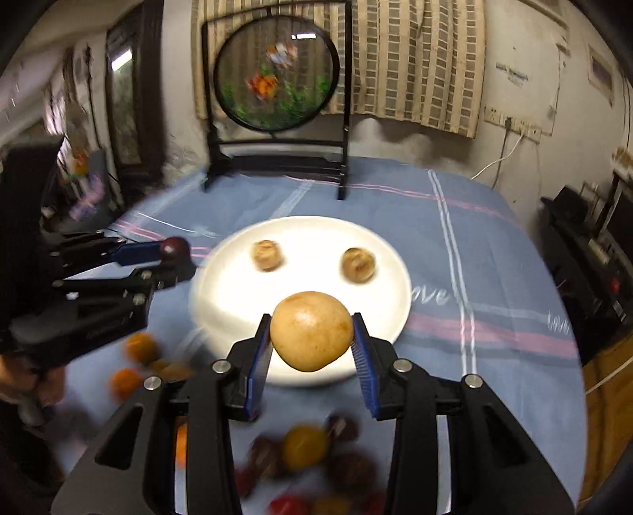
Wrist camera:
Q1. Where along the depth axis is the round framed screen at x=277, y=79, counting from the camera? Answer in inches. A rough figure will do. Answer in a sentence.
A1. The z-distance from the camera to the round framed screen at x=277, y=79 is 17 in.

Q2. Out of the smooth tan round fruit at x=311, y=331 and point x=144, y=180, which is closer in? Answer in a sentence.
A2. Of the smooth tan round fruit at x=311, y=331 and point x=144, y=180, the lower depth value goes to the smooth tan round fruit at x=311, y=331.

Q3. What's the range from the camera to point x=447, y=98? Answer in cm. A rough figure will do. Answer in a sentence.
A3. Along the camera's viewing axis, point x=447, y=98 is 70 cm out.

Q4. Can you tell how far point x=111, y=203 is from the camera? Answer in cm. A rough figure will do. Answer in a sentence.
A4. The range from the camera to point x=111, y=203 is 156 cm.

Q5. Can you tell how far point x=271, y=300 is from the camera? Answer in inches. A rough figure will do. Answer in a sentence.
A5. Relative to the camera, point x=271, y=300 sits at a depth of 11 in.

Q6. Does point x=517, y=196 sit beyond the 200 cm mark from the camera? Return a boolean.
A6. false

